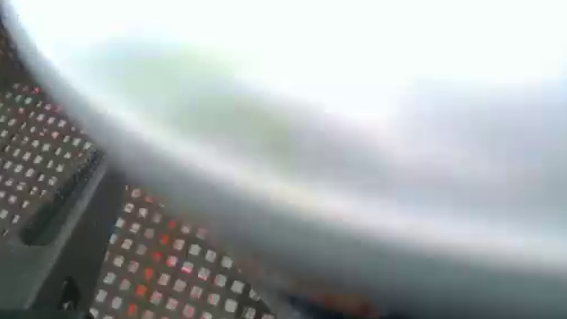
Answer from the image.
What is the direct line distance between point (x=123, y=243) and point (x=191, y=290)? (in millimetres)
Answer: approximately 56 millimetres
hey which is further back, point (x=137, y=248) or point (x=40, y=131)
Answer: point (x=40, y=131)
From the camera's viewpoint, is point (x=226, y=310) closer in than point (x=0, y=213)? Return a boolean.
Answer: true
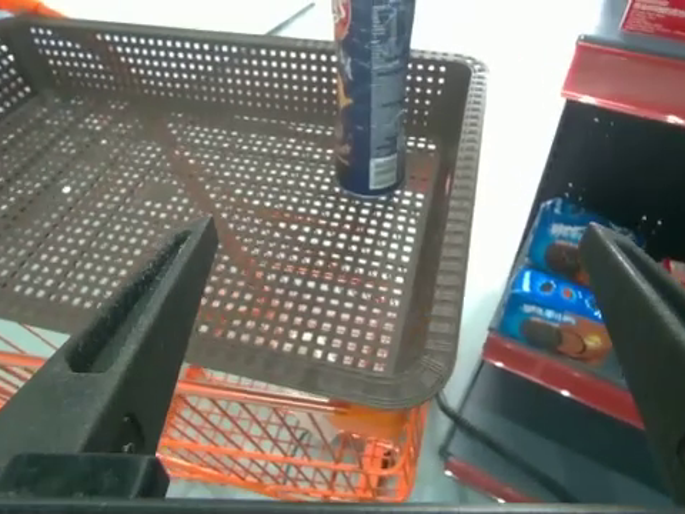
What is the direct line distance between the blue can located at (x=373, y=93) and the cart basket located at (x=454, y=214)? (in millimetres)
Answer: approximately 107 millimetres
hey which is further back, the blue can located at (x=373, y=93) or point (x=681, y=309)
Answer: the blue can located at (x=373, y=93)
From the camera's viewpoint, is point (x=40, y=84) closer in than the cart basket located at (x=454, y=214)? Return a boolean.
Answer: false
